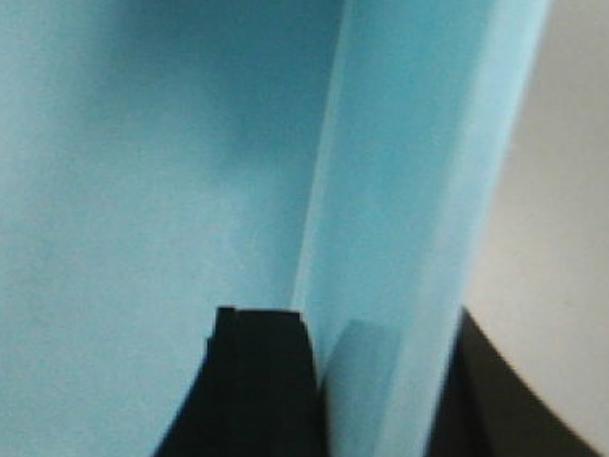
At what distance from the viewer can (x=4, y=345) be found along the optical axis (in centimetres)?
16.9

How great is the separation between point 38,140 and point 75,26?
0.91 inches

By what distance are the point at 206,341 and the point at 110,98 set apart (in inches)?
2.29

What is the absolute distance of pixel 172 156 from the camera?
15.4 centimetres

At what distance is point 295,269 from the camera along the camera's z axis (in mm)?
166

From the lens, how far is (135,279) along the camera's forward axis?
0.164 meters

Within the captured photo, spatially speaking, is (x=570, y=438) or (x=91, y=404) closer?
(x=570, y=438)

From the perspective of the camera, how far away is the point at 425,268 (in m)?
0.069

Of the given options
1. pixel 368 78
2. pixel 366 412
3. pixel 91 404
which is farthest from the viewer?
pixel 91 404

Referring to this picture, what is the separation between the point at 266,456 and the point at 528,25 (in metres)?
0.049

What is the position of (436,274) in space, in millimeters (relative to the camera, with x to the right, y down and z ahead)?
(11, 4, 68)

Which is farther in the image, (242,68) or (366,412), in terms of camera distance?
(242,68)

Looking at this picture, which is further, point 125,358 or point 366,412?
point 125,358

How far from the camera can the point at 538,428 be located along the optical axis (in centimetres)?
7.9

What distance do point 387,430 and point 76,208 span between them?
0.342 ft

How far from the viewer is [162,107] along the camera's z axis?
15.1cm

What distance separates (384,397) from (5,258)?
0.112 metres

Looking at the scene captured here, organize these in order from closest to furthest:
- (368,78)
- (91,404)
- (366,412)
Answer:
1. (366,412)
2. (368,78)
3. (91,404)

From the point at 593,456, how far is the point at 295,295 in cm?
10.1

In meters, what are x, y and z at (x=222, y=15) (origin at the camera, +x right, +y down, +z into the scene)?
(-0.015, -0.039, 0.145)

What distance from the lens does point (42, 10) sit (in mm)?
145

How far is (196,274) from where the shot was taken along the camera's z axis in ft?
0.537

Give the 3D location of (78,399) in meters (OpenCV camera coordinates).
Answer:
(-0.046, 0.035, 0.174)
